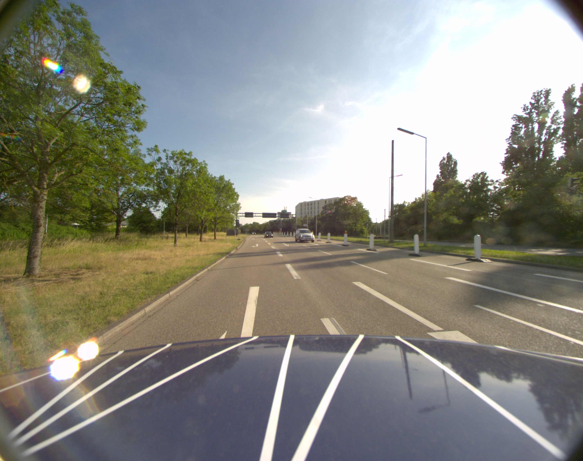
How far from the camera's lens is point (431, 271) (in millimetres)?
8283

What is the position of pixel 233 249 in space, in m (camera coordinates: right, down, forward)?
(-4.83, 1.38, 16.75)

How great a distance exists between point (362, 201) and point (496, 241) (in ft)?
130

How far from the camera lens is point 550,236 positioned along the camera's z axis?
22859 mm

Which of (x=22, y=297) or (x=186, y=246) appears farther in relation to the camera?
(x=186, y=246)

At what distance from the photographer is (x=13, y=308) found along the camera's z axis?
4517mm

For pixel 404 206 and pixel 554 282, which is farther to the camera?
pixel 404 206

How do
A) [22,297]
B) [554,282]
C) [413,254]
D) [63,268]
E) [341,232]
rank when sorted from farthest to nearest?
[341,232] > [413,254] > [63,268] > [554,282] > [22,297]

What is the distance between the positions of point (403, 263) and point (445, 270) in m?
2.05

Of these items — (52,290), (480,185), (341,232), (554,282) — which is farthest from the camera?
(341,232)

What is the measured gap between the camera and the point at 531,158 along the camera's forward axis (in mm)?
43821

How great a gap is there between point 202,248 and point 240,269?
32.3 ft

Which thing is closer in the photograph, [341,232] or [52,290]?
[52,290]

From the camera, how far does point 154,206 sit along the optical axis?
25.2m

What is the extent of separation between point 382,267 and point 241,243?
19.6 meters

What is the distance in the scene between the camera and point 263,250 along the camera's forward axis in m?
17.3

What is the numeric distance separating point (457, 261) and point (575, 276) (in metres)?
3.94

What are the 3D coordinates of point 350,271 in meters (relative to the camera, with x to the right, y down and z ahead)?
(2.40, 1.60, 8.42)

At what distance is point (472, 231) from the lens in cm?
3124

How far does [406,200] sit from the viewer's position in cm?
5909

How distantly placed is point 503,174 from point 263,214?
5901cm

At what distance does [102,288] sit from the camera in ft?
19.8

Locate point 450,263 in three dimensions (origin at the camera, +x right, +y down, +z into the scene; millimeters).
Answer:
(7773, 1491, 10056)
